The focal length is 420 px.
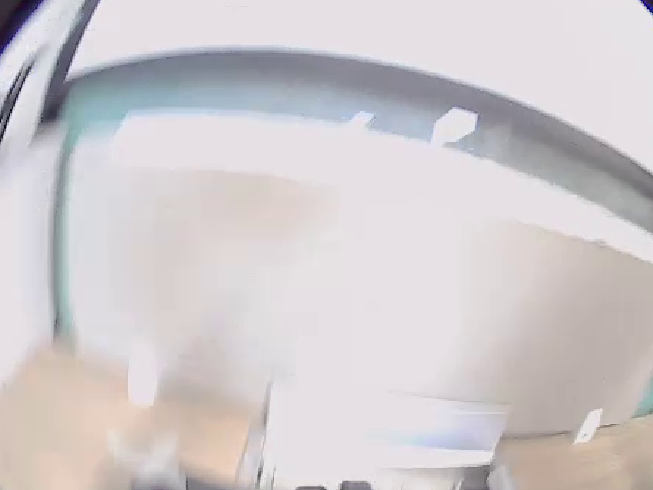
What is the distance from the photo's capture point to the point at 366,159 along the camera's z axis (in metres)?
0.401

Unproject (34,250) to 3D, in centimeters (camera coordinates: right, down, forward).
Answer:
(-46.4, -0.8, 45.7)

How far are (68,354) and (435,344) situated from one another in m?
0.563

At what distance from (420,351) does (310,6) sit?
0.425 metres

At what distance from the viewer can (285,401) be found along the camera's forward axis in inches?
18.92

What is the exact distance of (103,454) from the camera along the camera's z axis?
0.353 meters

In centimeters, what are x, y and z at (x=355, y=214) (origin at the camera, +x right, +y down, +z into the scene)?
(2.9, -3.0, 42.0)

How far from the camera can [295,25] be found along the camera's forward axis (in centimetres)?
39.3

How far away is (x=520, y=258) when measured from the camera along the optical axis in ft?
1.349

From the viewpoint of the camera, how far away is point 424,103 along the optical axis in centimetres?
40.4

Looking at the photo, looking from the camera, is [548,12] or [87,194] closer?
[548,12]

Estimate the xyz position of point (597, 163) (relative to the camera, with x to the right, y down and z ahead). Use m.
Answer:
(0.327, -0.110, 0.383)

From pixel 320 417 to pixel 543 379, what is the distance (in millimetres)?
299

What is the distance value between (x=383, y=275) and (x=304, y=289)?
0.086 metres

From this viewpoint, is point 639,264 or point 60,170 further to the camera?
point 60,170

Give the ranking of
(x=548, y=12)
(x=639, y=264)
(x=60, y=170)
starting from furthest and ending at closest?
1. (x=60, y=170)
2. (x=639, y=264)
3. (x=548, y=12)

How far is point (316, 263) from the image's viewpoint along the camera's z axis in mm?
440

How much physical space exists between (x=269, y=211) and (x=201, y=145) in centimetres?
10.7

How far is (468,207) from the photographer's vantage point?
40.2cm

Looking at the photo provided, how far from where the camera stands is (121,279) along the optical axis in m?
0.474

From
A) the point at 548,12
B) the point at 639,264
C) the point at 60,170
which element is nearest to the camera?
the point at 548,12

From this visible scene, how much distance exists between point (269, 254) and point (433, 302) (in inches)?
7.20

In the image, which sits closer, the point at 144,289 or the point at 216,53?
the point at 216,53
